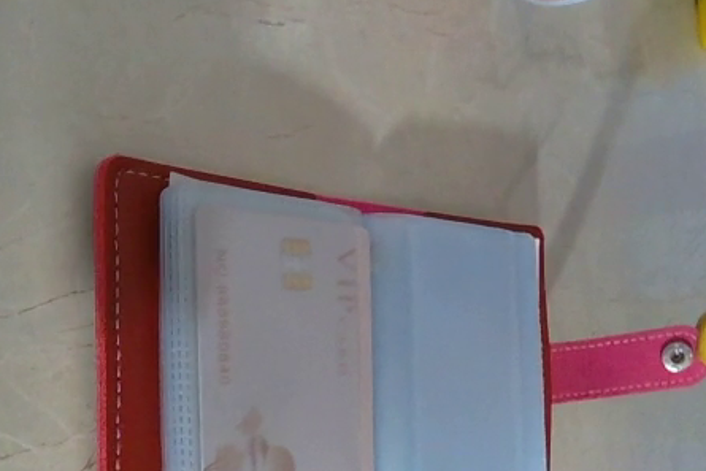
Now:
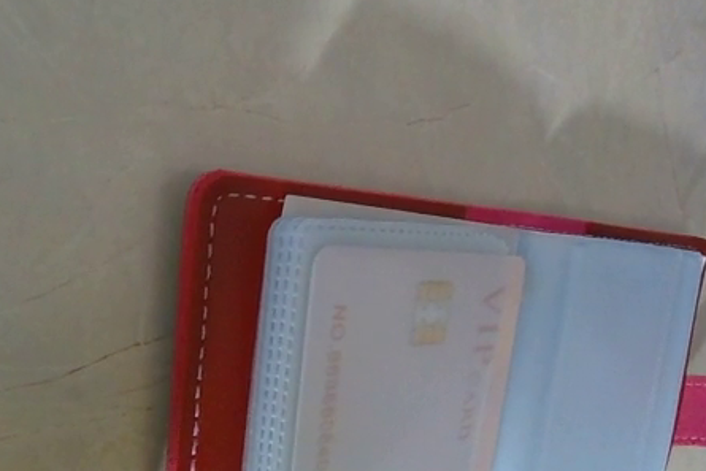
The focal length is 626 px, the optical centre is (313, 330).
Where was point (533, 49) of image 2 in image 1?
[357, 89]
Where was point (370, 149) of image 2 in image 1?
[241, 154]
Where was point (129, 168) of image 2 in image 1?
[61, 158]
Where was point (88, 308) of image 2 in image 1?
[35, 261]
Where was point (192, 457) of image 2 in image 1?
[126, 376]
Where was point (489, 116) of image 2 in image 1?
[330, 135]
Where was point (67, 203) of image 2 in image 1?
[16, 181]
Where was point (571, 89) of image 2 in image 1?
[392, 119]
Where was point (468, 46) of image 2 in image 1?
[306, 85]
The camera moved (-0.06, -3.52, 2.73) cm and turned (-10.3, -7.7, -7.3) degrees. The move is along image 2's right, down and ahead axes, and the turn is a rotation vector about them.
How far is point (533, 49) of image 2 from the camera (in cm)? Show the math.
Same point in image 1: (357, 89)
Lens distortion: small
With the camera's turn undone = (357, 89) rotated by (10.3, 7.7, 7.3) degrees = (493, -45)
Disparity in y = -45 - 49 = -94 px
Pixels from centre = -45 - 330 = -375 px
Depth = (focal length * move down - pixels from centre * move ahead) / disparity = (626 * (-3.52) - (-375) * 2.73) / (-94) = (-2203.52 - (-1023.75)) / (-94) = -1179.77 / (-94) = 12.6 cm
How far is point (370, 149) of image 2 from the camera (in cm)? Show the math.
Same point in image 1: (241, 154)
Lens distortion: small
With the camera's turn undone = (241, 154) rotated by (10.3, 7.7, 7.3) degrees = (355, 23)
Disparity in y = 23 - 149 = -126 px
Pixels from centre = 23 - 330 = -307 px
Depth = (focal length * move down - pixels from centre * move ahead) / disparity = (626 * (-3.52) - (-307) * 2.73) / (-126) = (-2203.52 - (-838.11)) / (-126) = -1365.41 / (-126) = 10.8 cm
